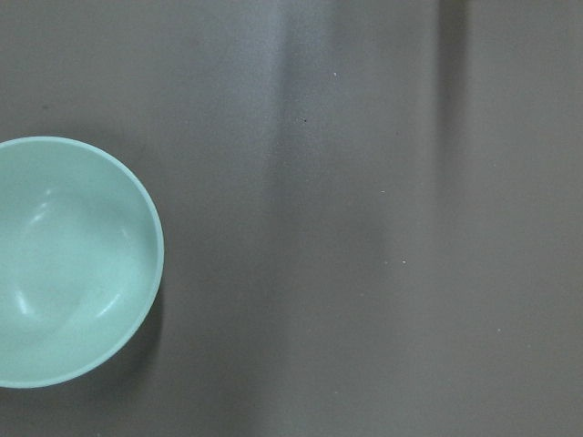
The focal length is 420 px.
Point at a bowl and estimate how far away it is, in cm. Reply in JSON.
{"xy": [82, 240], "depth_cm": 28.0}
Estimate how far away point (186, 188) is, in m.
0.297
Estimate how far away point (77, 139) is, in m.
0.295
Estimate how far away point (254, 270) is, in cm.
29.2
